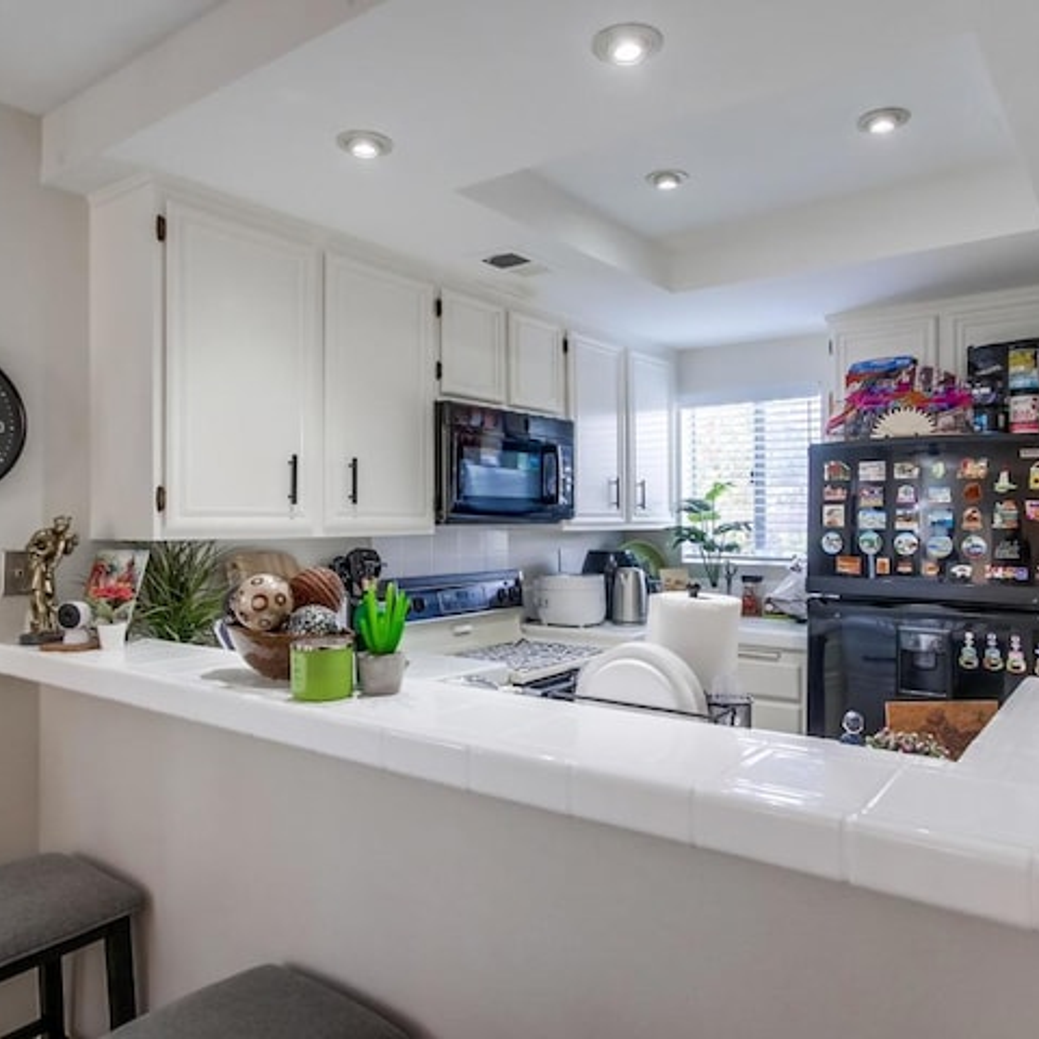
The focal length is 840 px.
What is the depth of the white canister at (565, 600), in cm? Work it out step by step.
Opposite edges: (533, 600), (606, 600)
Physical span: about 32.8 cm
Apparent span = 606 - 533 = 73 px
Distance = focal length * physical span / apparent span = 840 * 32.8 / 73 = 377.4 cm
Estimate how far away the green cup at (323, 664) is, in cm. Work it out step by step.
Opposite edges: (322, 635), (322, 703)
Physical span: about 11.4 cm
Apparent span = 703 - 635 = 68 px
Distance = focal length * physical span / apparent span = 840 * 11.4 / 68 = 140.8 cm
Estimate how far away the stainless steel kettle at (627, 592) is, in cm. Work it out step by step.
Opposite edges: (630, 566), (629, 624)
Physical span: about 27.3 cm
Apparent span = sqrt((630 - 629)^2 + (624 - 566)^2) = 58 px
Distance = focal length * physical span / apparent span = 840 * 27.3 / 58 = 395.4 cm
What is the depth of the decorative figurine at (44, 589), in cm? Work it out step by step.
Opposite edges: (57, 516), (35, 644)
Physical span: about 32.9 cm
Apparent span = sqrt((57 - 35)^2 + (644 - 516)^2) = 130 px
Distance = focal length * physical span / apparent span = 840 * 32.9 / 130 = 212.6 cm
